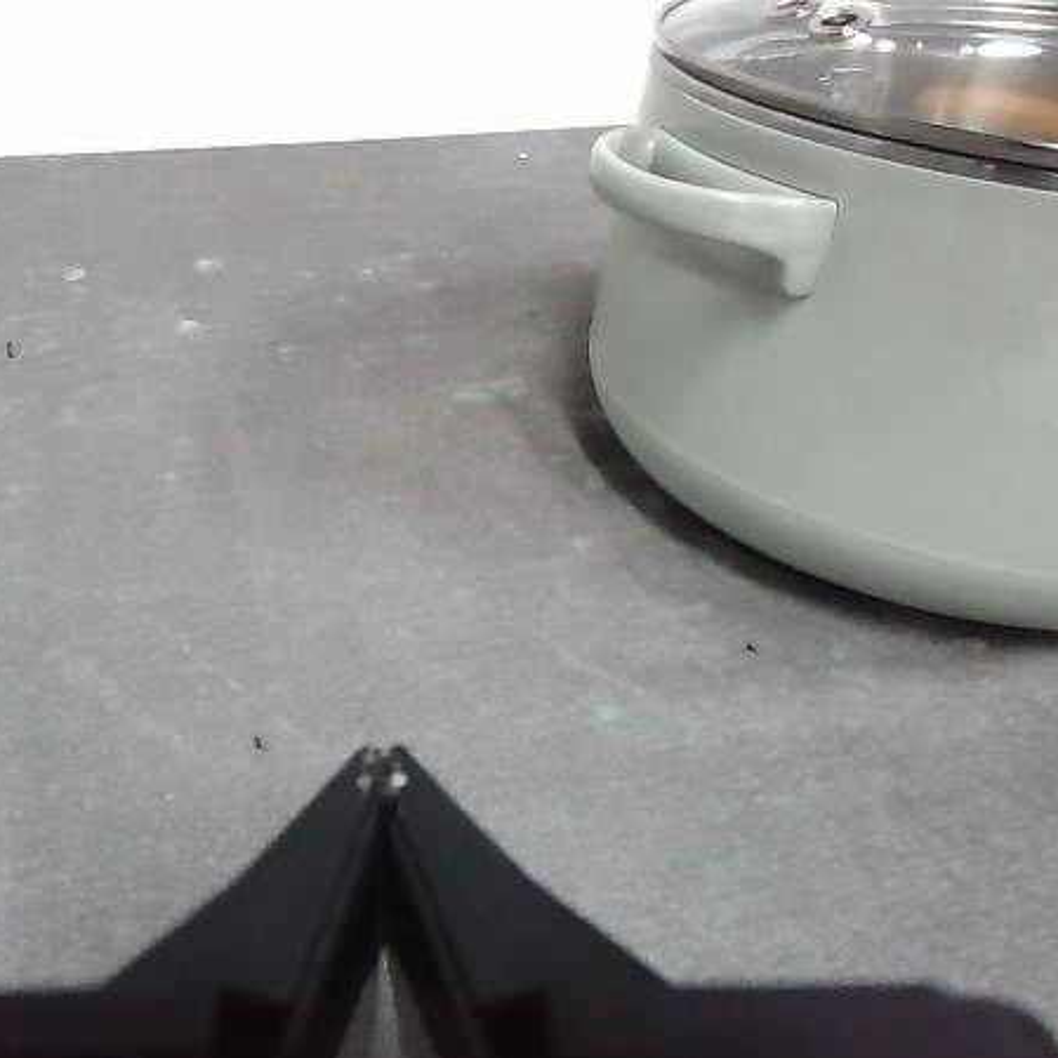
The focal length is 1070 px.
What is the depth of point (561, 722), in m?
0.294
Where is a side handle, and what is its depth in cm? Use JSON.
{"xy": [769, 213], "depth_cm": 26.9}
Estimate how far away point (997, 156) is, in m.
0.244
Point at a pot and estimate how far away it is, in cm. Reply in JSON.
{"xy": [851, 342], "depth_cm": 28.1}
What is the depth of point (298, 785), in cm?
27.4
